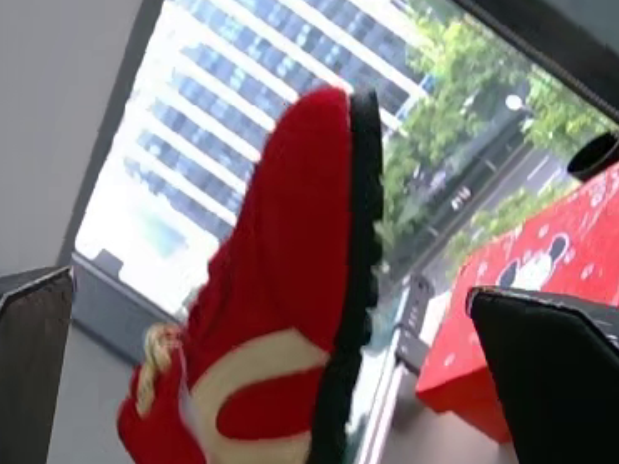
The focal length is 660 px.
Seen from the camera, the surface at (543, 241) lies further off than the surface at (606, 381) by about 18.9 in.
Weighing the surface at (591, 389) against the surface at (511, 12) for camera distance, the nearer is the surface at (591, 389).
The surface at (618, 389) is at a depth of 2.9 in.
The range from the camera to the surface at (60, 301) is 3.7 in.
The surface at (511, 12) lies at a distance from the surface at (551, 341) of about 32.9 in.
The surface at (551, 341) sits 3.3 in from the camera.
